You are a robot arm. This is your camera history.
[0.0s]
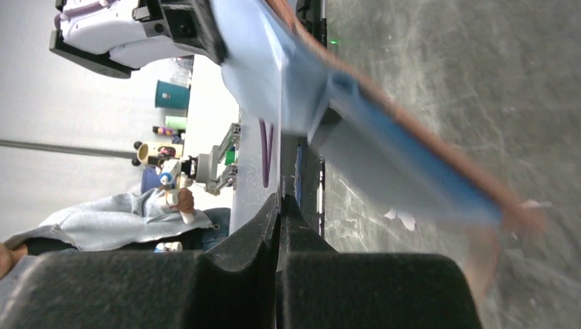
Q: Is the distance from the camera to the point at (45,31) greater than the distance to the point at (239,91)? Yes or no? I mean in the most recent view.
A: Yes
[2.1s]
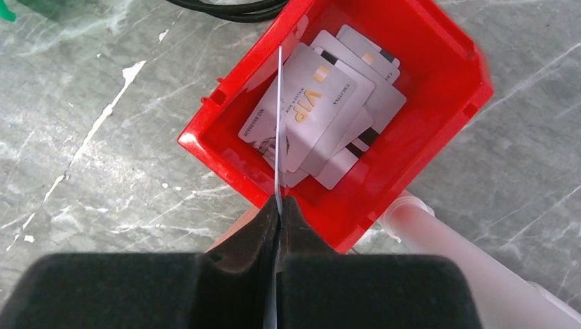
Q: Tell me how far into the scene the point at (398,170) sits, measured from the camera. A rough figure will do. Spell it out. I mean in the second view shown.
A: Nineteen centimetres
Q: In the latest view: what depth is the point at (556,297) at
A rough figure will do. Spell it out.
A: Twenty-seven centimetres
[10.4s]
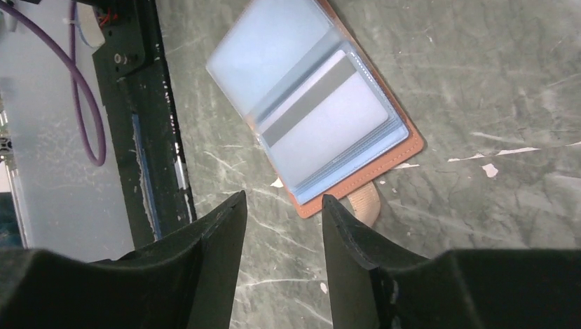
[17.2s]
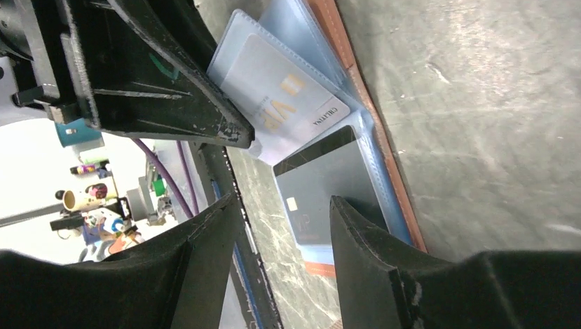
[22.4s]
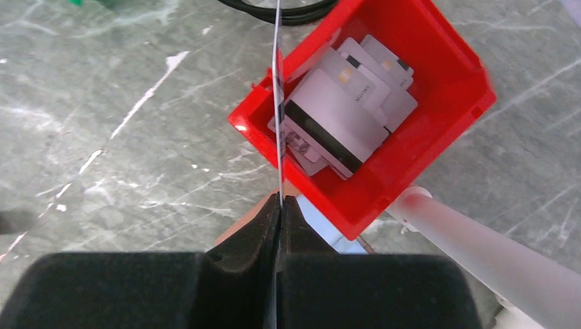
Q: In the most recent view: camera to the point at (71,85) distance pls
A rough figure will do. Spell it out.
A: Twenty-six centimetres
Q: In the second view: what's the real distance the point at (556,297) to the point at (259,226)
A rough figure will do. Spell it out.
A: Thirty-two centimetres
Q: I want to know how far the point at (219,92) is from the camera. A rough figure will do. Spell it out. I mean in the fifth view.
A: Twenty-seven centimetres
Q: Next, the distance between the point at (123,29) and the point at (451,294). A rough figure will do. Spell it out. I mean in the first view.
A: Forty-five centimetres
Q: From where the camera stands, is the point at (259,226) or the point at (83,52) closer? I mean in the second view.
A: The point at (259,226)
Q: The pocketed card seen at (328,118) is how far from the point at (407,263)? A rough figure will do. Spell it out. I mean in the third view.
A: Fourteen centimetres
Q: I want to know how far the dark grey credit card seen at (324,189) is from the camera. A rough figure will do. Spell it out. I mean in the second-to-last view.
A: Sixteen centimetres
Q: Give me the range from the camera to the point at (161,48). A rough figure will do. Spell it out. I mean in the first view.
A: Forty-three centimetres
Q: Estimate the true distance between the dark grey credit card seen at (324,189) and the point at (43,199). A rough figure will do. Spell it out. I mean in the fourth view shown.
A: Two hundred eighty-three centimetres
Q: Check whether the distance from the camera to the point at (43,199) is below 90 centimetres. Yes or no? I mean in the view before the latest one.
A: No
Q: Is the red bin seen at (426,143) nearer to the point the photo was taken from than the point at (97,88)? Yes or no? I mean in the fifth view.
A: Yes
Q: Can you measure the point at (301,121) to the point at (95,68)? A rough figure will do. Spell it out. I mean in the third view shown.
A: Thirty-one centimetres
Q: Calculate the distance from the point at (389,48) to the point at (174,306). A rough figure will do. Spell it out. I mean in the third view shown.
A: Eighteen centimetres
